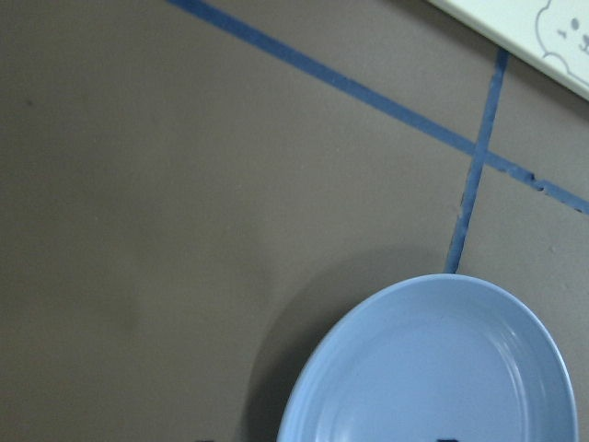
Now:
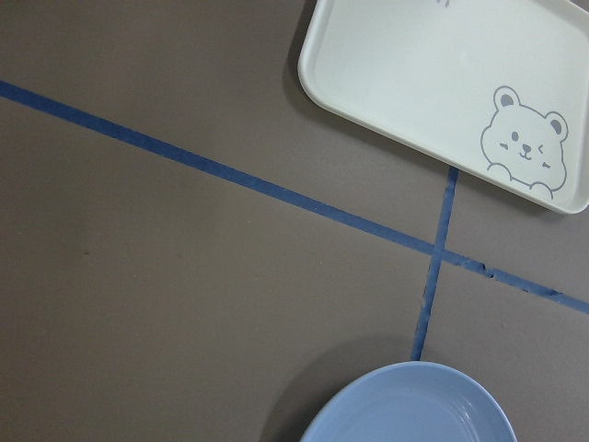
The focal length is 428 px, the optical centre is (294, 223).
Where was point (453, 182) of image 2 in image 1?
[501, 70]
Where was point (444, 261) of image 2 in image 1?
[486, 165]
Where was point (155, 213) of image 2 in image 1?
[123, 61]
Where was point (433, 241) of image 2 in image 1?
[474, 139]
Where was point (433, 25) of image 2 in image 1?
out of view
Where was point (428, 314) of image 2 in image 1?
[465, 227]
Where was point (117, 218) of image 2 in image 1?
[70, 62]
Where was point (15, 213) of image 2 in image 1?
out of view
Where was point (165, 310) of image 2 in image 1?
[132, 190]
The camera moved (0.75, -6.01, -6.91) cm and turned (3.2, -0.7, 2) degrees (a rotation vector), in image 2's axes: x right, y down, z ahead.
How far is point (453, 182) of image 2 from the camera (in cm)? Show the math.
Same point in image 1: (501, 70)
Lens distortion: small
With the camera's turn undone = (501, 70) rotated by (-3.2, 0.7, -2) degrees = (499, 89)
Parallax in y = 89 − 182 = -93 px
Pixels from centre = 89 − 223 = -134 px
Depth = (focal length × move down − pixels from centre × move ahead) ÷ parallax = (428 × (-6.01) − (-134) × (-6.91)) ÷ (-93) = (-2572.28 − 925.94) ÷ (-93) = -3498.22 ÷ (-93) = 37.6 cm
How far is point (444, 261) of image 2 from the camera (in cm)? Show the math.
Same point in image 1: (486, 165)
Lens distortion: small
With the camera's turn undone = (486, 165) rotated by (-3.2, 0.7, -2) degrees = (489, 182)
Parallax in y = 182 − 261 = -79 px
Pixels from centre = 182 − 223 = -41 px
Depth = (focal length × move down − pixels from centre × move ahead) ÷ parallax = (428 × (-6.01) − (-41) × (-6.91)) ÷ (-79) = (-2572.28 − 283.31) ÷ (-79) = -2855.59 ÷ (-79) = 36.1 cm
